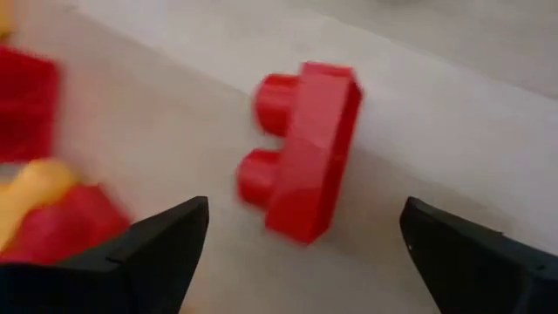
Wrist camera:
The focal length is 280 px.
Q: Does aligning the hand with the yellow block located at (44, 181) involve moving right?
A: No
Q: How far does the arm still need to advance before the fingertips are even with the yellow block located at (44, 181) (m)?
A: 0.040
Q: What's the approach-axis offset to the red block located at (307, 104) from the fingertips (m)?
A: 0.006
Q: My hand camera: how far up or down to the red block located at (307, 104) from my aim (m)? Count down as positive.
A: -0.038
